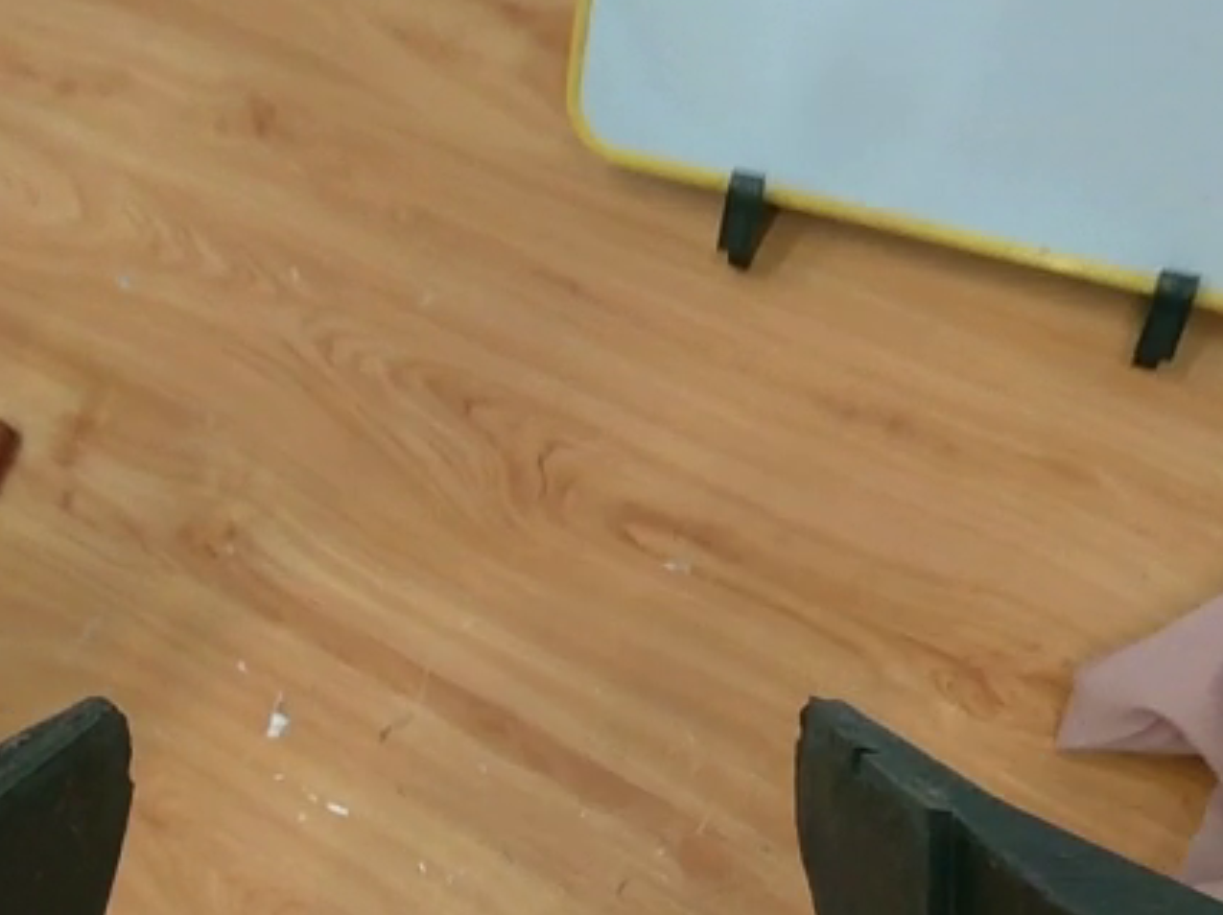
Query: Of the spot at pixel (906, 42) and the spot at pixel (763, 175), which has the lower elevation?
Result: The spot at pixel (763, 175) is lower.
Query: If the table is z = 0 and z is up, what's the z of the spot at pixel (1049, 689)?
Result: Its height is 0.0cm.
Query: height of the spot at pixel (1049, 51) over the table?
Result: Its height is 8.4cm.
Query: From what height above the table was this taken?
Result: It's 42.3cm up.
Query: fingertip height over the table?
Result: The tips are 28.2cm up.
